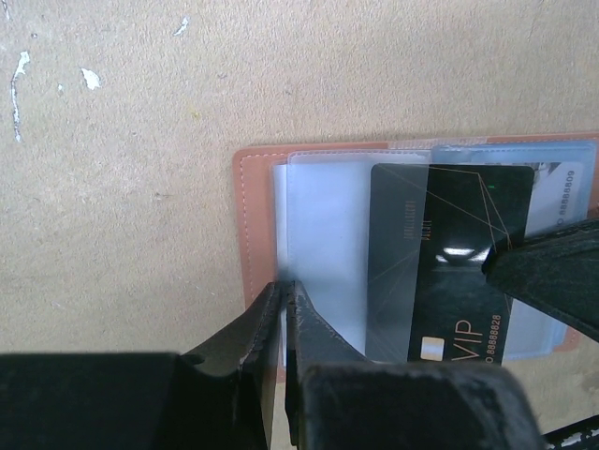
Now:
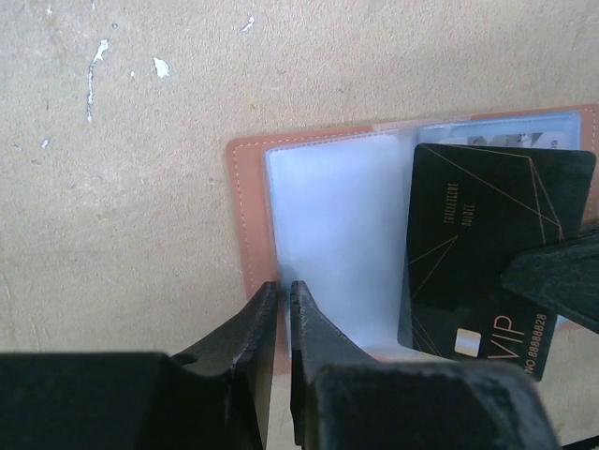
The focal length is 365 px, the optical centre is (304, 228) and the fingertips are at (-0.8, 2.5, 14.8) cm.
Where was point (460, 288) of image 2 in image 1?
[423, 295]
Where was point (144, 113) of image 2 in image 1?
[78, 129]
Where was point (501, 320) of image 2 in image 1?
[461, 324]
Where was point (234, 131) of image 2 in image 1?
[177, 143]
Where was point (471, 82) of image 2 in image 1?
[426, 76]
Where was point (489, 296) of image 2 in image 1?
[449, 303]
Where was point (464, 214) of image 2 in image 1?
[422, 229]
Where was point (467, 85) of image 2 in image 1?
[422, 79]
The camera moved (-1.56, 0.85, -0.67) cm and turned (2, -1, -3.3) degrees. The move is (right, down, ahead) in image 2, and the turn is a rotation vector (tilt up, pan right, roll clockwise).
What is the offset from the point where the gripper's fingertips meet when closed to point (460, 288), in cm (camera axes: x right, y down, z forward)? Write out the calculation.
In image 1: (423, 295)
Lens distortion: small
Corrected for the turn = (423, 295) rotated by (-2, 1, 3.3) degrees = (427, 316)
Disparity in x = 427 - 460 = -33 px
Pixels from centre = 427 - 304 = 123 px
Depth = (focal length * move right - pixels from centre * move ahead) / disparity = (365 * (-1.56) - 123 * (-0.67)) / (-33) = (-569.4 - (-82.41)) / (-33) = -486.99 / (-33) = 14.8 cm
Right of the camera = (x - centre x) * depth / focal length = (460 - 304) * 14.8 / 365 = 6.3 cm
Down from the camera = (y - centre y) * depth / focal length = (288 - 228) * 14.8 / 365 = 2.4 cm
Offset = (right, down, depth) - fingertips = (6.3, 2.4, 14.8) - (-0.8, 2.5, 14.8) = (7.1, -0.1, 0.0) cm
Between the fingers? no
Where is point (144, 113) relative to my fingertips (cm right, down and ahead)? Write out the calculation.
In image 1: (78, 129)
Lens distortion: small
Corrected for the turn = (78, 129) rotated by (-2, 1, 3.3) degrees = (94, 131)
Disparity in x = 94 - 144 = -50 px
Pixels from centre = 94 - 304 = -210 px
Depth = (focal length * move right - pixels from centre * move ahead) / disparity = (365 * (-1.56) - (-210) * (-0.67)) / (-50) = (-569.4 - 140.7) / (-50) = -710.1 / (-50) = 14.2 cm
Right of the camera = (x - centre x) * depth / focal length = (144 - 304) * 14.2 / 365 = -6.2 cm
Down from the camera = (y - centre y) * depth / focal length = (113 - 228) * 14.2 / 365 = -4.5 cm
Offset = (right, down, depth) - fingertips = (-6.2, -4.5, 14.2) - (-0.8, 2.5, 14.8) = (-5.4, -7.0, -0.6) cm
Between the fingers? no
